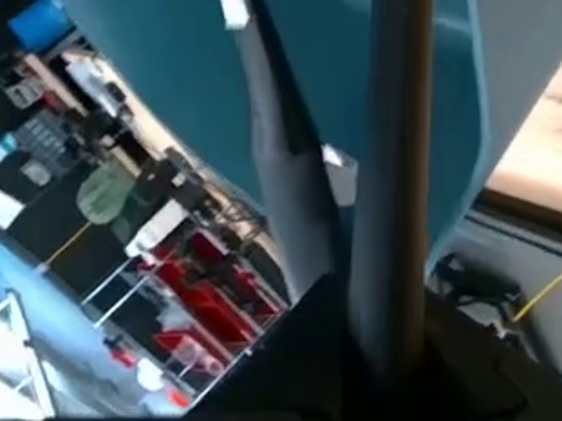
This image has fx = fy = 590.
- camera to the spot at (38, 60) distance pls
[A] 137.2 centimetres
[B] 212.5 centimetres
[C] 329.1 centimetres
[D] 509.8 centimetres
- C
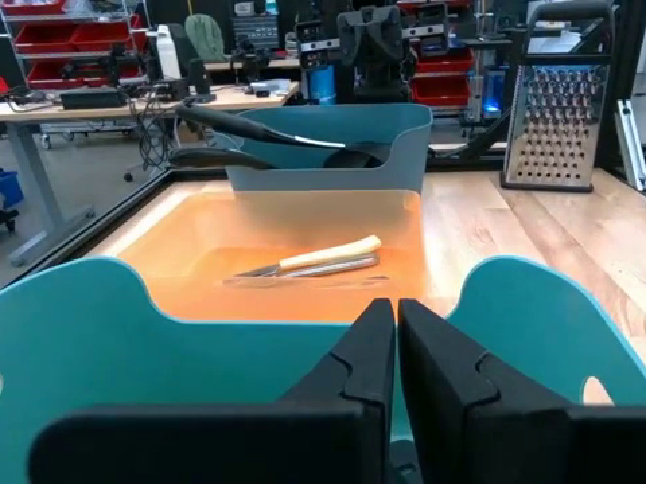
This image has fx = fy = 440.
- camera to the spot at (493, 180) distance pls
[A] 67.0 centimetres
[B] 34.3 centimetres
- A
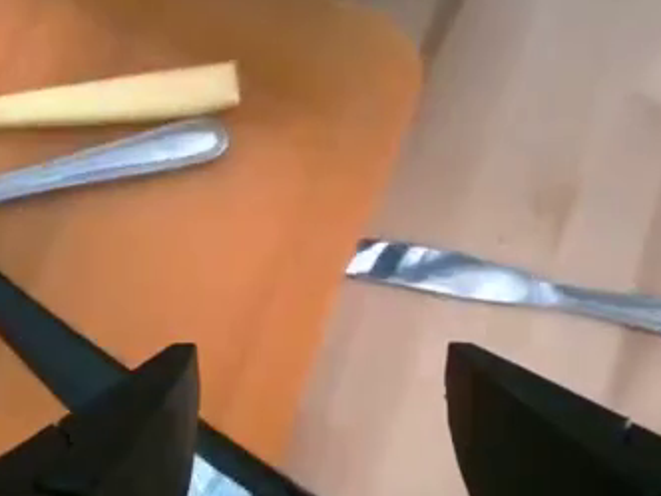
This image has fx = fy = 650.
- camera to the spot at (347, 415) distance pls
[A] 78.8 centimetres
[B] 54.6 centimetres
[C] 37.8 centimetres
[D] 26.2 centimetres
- D
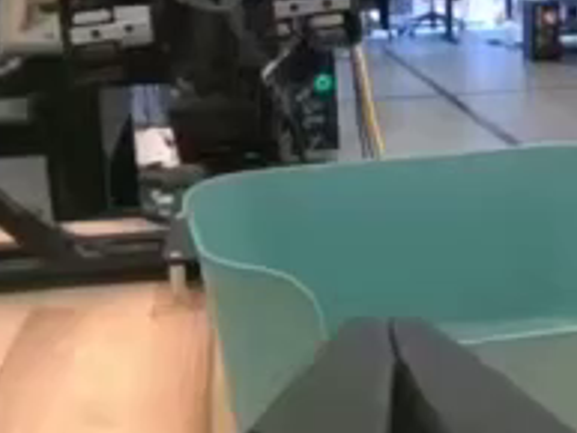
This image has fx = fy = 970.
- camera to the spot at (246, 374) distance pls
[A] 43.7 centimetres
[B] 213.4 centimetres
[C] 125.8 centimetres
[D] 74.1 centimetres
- A
